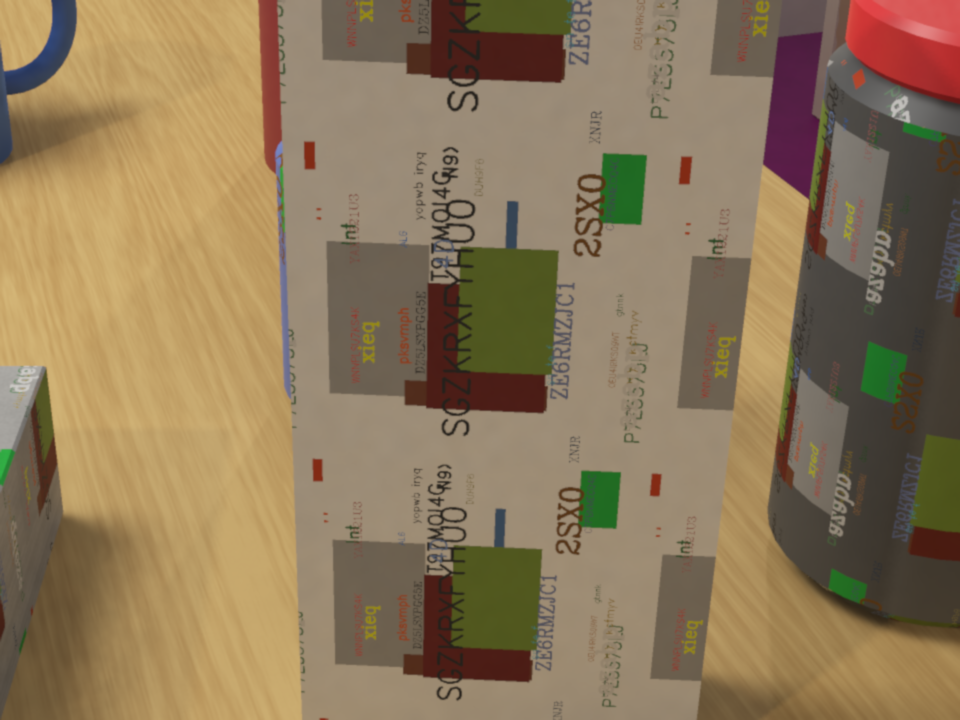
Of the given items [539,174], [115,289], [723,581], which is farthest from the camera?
[115,289]

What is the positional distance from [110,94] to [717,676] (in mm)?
444

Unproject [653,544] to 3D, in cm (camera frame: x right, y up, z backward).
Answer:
(3.6, -3.8, -34.0)

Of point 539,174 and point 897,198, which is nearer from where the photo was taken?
point 539,174

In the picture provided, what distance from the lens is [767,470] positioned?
1.569ft

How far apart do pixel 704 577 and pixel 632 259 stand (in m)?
0.075

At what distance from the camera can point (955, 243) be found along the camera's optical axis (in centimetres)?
36.2

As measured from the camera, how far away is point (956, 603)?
406 millimetres

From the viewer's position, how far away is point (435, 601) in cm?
34.9

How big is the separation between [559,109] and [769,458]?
0.215 metres

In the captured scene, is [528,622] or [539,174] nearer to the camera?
[539,174]

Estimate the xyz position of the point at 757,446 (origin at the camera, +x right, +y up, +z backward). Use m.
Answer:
(0.082, -0.026, -0.490)

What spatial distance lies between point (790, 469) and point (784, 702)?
0.206 ft

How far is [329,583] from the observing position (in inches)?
13.70

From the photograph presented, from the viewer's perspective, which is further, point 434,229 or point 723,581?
point 723,581

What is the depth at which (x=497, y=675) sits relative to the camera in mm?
358

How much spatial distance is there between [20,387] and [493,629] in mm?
144

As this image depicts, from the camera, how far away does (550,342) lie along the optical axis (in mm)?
318

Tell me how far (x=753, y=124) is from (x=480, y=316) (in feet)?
0.206

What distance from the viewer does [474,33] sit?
0.946 ft

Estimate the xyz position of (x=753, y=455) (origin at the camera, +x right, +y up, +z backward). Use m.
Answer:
(0.080, -0.028, -0.485)

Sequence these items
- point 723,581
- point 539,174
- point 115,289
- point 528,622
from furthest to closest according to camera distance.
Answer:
1. point 115,289
2. point 723,581
3. point 528,622
4. point 539,174

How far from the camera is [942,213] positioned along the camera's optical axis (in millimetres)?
360
